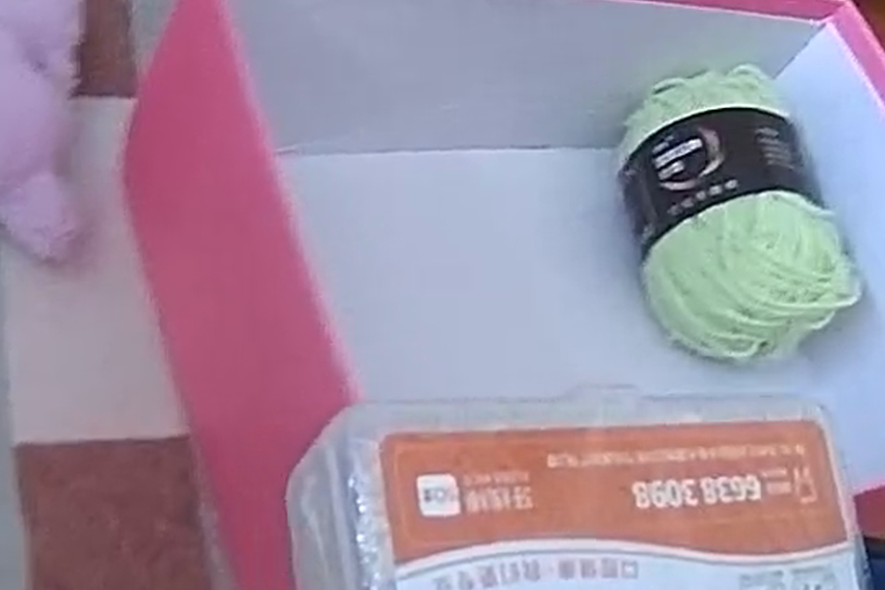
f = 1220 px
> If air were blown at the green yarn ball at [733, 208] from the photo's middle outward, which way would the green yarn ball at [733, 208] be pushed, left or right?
Right.
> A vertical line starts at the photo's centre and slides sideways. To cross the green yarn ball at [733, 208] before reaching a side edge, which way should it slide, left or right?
Right.
